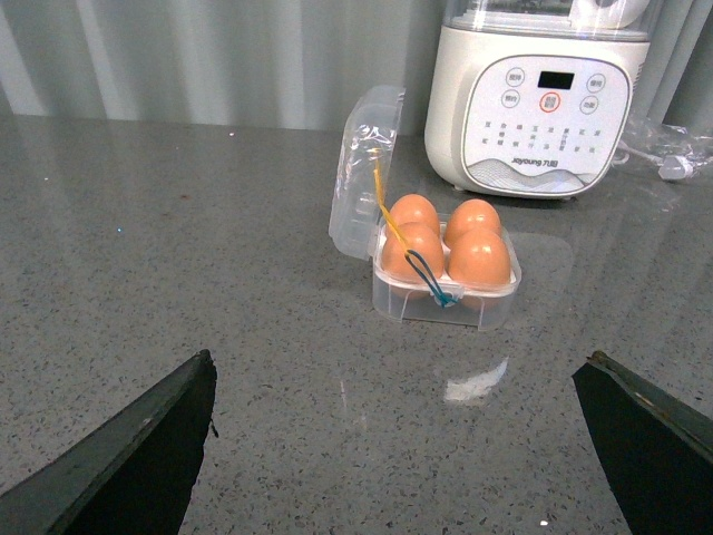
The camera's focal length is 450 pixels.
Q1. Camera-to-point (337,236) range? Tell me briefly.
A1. About 28.6 cm.

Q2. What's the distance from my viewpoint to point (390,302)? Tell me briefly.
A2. Roughly 30.6 cm.

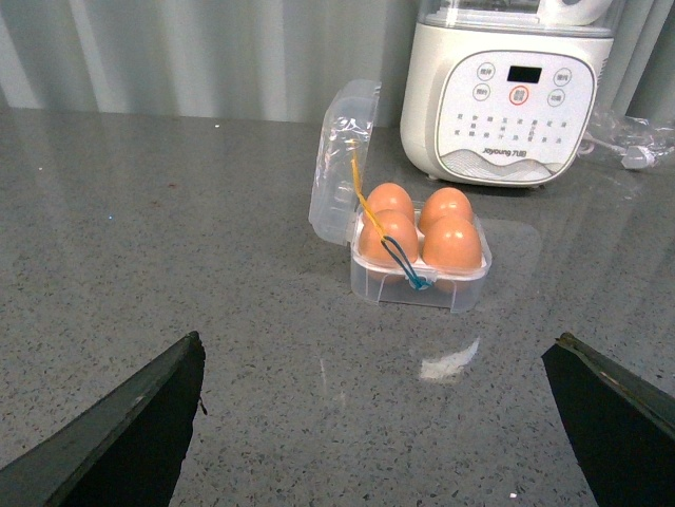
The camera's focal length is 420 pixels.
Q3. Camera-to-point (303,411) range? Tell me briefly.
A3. About 22.9 cm.

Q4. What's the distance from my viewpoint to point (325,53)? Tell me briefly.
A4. Roughly 66.5 cm.

